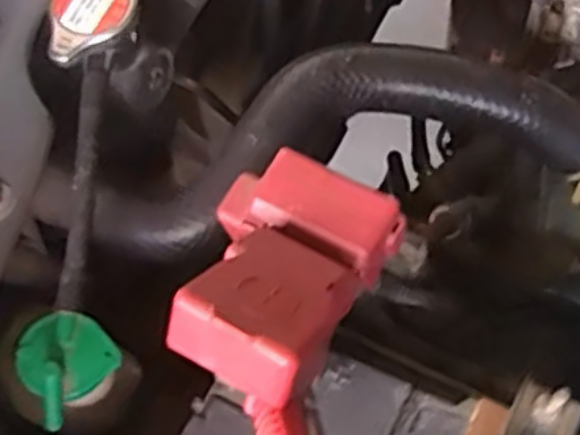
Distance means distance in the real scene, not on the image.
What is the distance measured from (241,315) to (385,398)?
85 mm

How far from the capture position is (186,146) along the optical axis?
2.075 ft

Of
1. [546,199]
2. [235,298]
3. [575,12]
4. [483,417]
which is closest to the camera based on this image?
[235,298]

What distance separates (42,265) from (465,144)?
0.276 m

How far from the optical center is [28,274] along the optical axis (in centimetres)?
50.0

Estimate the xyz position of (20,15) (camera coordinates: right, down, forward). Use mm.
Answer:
(-134, -101, 432)

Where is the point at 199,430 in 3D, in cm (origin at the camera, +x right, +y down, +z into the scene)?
(-3.5, 8.4, 32.3)

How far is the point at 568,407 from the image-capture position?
30.2cm

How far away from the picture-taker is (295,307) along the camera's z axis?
27.1cm

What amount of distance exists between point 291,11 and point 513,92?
0.271 meters

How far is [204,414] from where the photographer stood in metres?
0.325

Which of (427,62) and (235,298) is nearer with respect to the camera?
(235,298)

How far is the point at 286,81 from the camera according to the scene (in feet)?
1.428

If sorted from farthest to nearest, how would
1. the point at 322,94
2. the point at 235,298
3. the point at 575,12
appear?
the point at 575,12 > the point at 322,94 > the point at 235,298

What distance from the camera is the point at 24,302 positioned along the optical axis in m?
0.497

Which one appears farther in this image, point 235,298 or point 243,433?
point 243,433

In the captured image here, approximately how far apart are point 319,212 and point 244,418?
8.7 centimetres

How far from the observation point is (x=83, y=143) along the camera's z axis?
402 mm

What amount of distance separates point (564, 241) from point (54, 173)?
378 mm

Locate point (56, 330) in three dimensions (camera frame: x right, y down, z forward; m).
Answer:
(-0.106, 0.052, 0.383)

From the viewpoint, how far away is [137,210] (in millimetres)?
433

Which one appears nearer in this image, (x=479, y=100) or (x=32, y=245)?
(x=479, y=100)

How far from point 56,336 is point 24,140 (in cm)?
10.3
